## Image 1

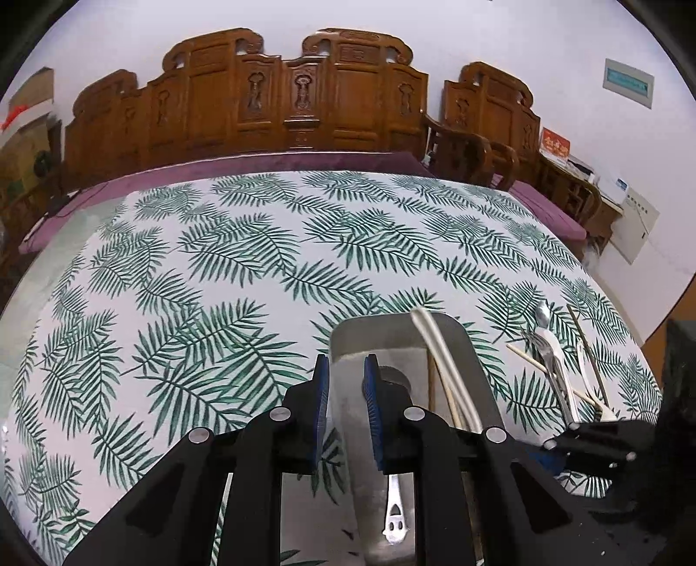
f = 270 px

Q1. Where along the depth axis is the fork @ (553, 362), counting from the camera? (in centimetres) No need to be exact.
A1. ~25 cm.

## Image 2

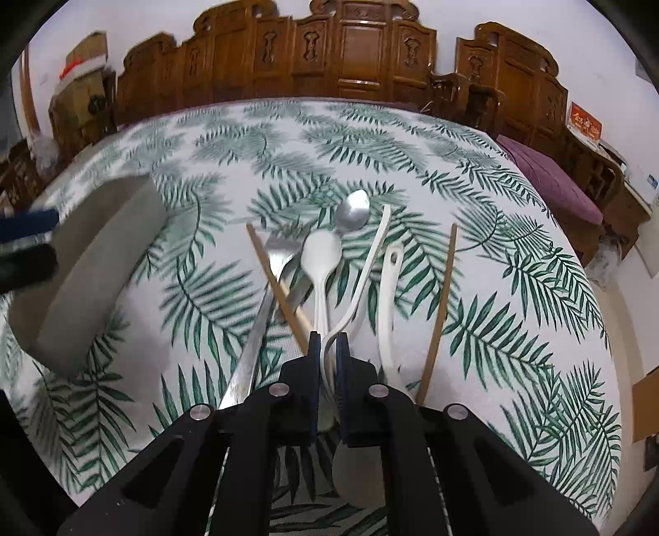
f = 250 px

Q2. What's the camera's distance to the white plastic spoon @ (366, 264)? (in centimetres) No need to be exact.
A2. ~18 cm.

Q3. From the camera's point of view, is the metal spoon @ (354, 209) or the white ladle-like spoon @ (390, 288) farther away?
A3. The metal spoon.

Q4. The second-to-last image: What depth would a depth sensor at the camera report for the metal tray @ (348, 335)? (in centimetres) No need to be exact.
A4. ~23 cm.

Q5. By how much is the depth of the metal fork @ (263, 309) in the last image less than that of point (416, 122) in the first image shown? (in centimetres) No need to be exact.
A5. 91 cm.

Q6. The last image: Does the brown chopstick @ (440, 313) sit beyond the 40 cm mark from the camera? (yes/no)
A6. No.

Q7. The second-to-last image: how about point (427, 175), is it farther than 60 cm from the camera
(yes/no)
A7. Yes.

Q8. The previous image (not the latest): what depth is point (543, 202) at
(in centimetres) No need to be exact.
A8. ~100 cm.

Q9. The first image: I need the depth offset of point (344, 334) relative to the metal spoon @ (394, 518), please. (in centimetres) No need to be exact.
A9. ~8 cm.

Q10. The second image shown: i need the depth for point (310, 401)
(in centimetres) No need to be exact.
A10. ~8 cm.

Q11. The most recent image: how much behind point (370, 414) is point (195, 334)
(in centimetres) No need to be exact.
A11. ~8 cm.

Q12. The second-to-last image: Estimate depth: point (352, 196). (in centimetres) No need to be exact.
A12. ~51 cm.

